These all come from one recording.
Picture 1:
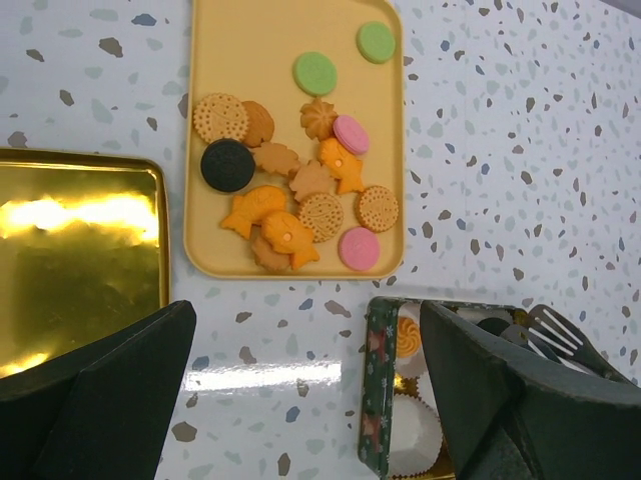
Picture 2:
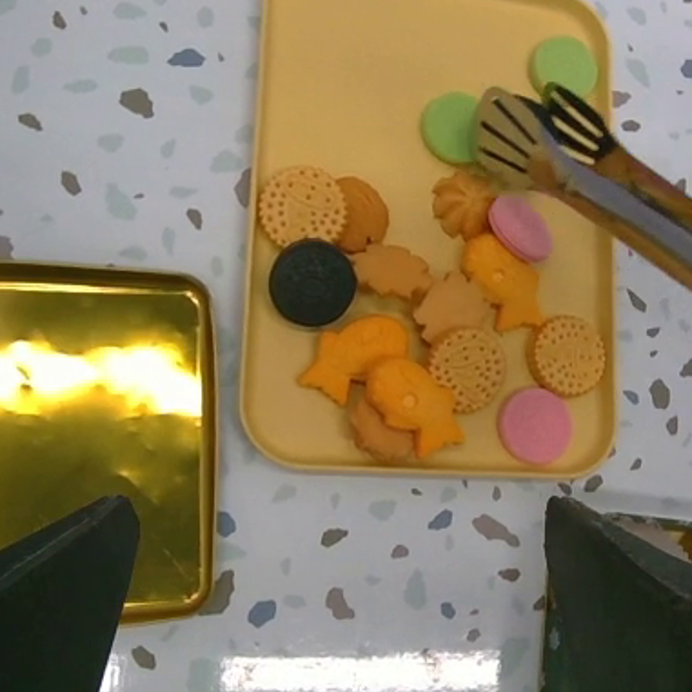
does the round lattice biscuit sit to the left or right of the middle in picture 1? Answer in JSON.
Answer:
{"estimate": "left"}
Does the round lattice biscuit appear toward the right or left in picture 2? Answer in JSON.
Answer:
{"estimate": "right"}
